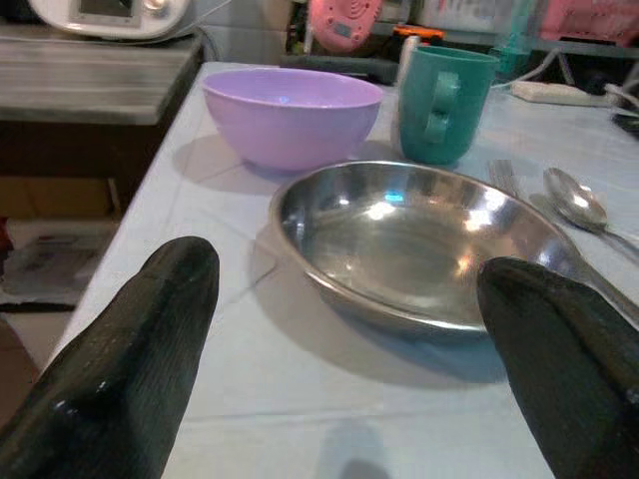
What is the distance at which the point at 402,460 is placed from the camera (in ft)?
0.451

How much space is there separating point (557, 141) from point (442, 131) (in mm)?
266

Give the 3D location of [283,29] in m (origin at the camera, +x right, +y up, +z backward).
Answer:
(-0.097, 0.500, -0.961)

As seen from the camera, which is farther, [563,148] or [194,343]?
[563,148]

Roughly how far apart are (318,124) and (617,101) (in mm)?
704

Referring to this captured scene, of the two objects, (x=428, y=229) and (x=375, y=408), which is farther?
(x=428, y=229)

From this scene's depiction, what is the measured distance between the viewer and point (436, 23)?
0.746 m

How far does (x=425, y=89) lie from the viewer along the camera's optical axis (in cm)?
31.5

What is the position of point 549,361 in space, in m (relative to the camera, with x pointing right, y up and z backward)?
(0.041, -0.022, -0.073)

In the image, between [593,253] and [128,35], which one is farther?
[128,35]

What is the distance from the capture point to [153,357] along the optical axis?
0.063 meters

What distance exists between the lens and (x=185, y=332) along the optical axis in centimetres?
7.7

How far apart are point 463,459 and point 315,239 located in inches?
5.11

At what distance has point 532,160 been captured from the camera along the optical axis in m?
0.421

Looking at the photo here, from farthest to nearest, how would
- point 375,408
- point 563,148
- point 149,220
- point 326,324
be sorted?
point 563,148 > point 149,220 > point 326,324 > point 375,408

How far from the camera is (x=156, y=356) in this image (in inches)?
2.51

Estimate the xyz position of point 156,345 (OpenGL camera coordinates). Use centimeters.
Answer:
(-2.6, -1.7, -6.3)

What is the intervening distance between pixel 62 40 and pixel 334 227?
73.6 centimetres

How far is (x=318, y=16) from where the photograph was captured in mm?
644

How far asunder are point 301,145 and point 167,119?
0.266 m

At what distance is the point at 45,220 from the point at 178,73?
620 mm

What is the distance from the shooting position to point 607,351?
6.1cm

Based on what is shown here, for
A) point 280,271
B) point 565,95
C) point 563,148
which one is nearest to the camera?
point 280,271
